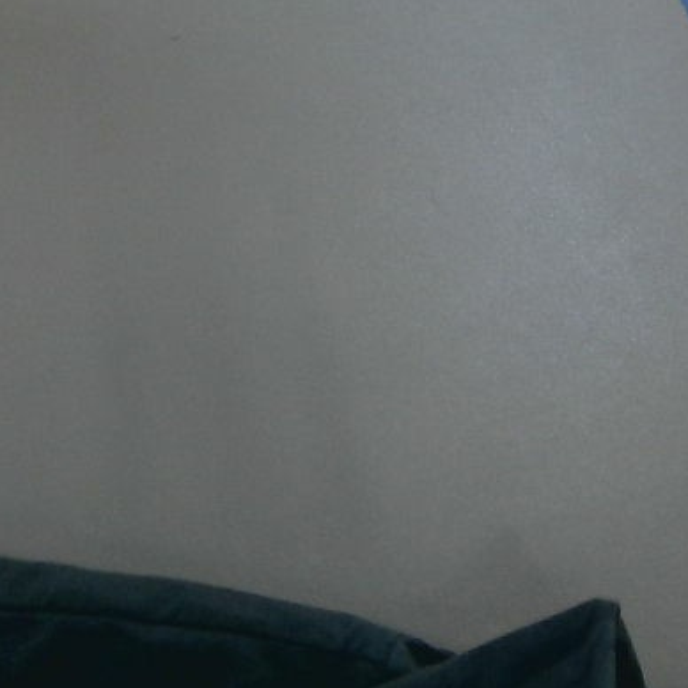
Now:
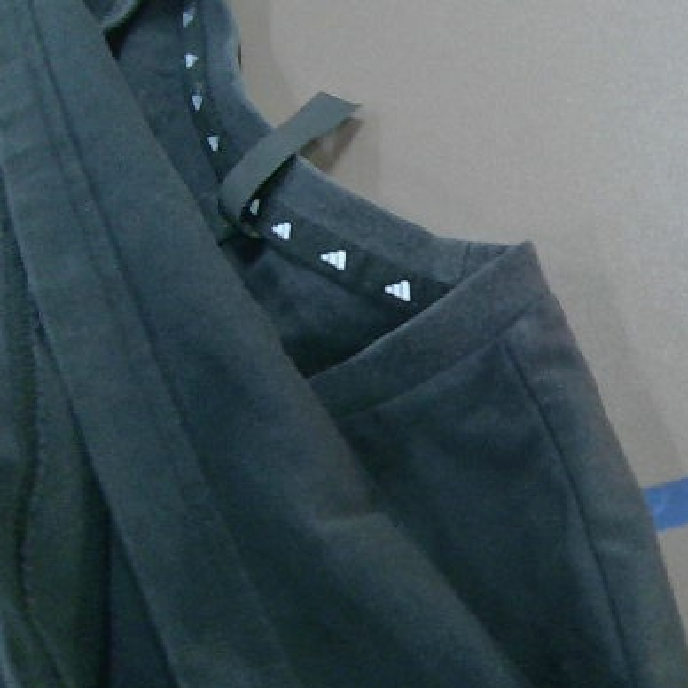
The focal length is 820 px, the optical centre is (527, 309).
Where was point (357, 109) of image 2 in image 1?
out of view
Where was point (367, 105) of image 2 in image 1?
out of view
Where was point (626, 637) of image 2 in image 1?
out of view
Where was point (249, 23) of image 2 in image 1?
out of view
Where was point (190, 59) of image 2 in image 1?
out of view
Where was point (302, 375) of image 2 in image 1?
out of view
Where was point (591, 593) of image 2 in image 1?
out of view
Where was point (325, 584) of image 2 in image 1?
out of view
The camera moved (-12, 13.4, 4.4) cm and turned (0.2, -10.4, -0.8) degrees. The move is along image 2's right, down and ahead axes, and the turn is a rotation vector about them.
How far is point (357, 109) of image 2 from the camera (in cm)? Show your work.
Same point in image 1: out of view, so can't triangulate
Estimated depth ≈ 25.3 cm
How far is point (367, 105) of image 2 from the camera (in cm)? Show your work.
Same point in image 1: out of view, so can't triangulate
Estimated depth ≈ 25.6 cm
